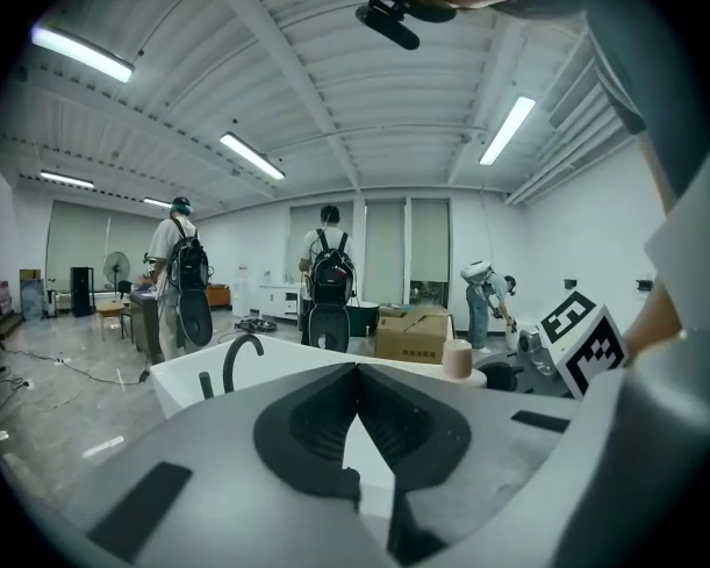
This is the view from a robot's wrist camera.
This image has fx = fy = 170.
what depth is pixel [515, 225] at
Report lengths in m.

2.73 m

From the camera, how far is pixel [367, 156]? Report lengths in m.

2.47 m

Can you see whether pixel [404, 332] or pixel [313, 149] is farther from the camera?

Pixel [313, 149]

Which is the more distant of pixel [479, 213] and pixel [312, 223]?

Pixel [312, 223]

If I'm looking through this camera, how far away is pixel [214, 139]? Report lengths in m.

1.69 m

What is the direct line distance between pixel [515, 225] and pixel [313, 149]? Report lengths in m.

4.02 m

